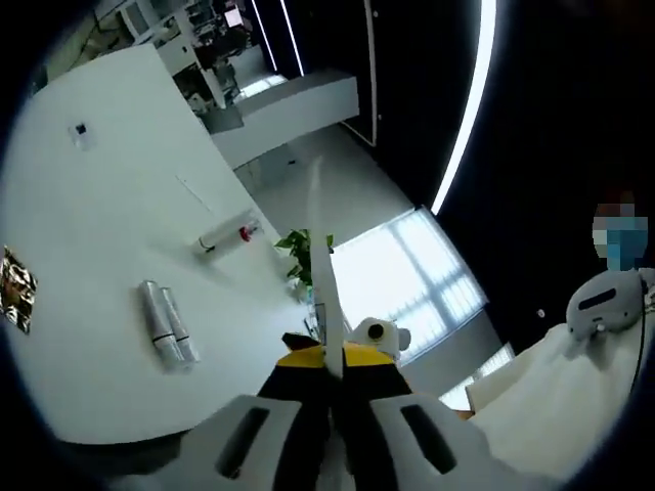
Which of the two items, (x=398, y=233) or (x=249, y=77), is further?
(x=249, y=77)

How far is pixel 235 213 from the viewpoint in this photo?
905mm

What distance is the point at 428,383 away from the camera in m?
2.058

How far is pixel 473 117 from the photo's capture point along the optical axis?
122.7cm

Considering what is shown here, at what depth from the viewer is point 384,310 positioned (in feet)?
8.279

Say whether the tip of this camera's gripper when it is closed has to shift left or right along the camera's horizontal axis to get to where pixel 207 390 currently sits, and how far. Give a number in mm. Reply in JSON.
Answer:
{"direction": "left", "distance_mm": 195}

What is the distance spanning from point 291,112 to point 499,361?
4.408m

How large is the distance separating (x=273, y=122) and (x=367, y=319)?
3.023m

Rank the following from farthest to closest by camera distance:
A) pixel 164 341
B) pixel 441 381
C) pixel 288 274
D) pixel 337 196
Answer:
pixel 337 196 → pixel 441 381 → pixel 288 274 → pixel 164 341

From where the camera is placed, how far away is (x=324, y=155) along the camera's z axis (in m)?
3.538

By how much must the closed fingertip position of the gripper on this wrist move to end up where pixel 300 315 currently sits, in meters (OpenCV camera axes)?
(-0.172, 0.344, 1.043)

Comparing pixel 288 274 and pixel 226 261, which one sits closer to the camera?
pixel 226 261

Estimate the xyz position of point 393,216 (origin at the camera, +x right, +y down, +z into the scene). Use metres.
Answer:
(0.899, -0.423, 3.011)

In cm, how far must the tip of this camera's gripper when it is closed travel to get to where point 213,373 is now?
31.0

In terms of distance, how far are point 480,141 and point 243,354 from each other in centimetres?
250.5

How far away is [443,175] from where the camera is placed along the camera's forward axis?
80.26 inches

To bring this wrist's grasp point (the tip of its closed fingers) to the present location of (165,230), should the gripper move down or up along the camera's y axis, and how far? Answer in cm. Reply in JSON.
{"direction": "up", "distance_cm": 8.1}

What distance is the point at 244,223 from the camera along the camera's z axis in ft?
1.451

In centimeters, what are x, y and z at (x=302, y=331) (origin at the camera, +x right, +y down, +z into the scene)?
(-14.5, 43.4, 102.0)

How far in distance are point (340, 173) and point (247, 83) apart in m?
4.020

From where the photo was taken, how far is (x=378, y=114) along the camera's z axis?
108.66 inches

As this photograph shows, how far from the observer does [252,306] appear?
618 millimetres

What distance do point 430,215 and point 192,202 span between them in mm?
3084

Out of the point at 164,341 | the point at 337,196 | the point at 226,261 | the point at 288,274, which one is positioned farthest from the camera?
the point at 337,196

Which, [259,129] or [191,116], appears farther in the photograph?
[259,129]

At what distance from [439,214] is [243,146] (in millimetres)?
2996

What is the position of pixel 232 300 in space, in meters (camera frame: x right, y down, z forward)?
(-0.258, 0.143, 0.513)
